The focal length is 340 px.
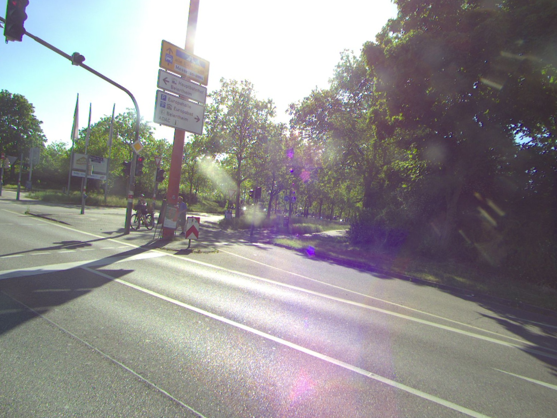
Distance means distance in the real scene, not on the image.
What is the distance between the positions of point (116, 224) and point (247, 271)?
11.7m

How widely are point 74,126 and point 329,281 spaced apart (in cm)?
3415

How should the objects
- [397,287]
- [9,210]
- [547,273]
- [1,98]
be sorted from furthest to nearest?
[1,98]
[9,210]
[547,273]
[397,287]

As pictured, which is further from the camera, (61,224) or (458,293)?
(61,224)

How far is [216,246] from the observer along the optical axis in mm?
14009

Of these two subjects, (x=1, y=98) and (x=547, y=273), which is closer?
(x=547, y=273)

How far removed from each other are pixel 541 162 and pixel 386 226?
250 inches

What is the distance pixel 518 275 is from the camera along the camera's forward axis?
1112 cm

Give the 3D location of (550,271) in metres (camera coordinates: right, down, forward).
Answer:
(8.54, 1.87, 10.32)

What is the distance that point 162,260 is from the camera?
920cm

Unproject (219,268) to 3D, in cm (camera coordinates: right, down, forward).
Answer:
(-152, 150, 900)

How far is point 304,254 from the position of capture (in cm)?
1523

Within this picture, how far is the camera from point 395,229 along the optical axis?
15137 millimetres

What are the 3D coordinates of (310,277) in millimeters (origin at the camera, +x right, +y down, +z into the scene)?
(889, 1805, 9313)

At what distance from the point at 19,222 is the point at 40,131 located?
176ft

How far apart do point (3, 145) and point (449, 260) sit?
63160 millimetres

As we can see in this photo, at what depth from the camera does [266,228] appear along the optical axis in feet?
93.7

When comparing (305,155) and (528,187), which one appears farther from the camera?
(305,155)

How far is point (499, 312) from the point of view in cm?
780

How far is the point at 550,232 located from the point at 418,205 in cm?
648

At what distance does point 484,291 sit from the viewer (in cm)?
969

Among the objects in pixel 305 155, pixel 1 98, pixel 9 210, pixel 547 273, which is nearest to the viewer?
pixel 547 273

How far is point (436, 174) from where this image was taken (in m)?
12.7
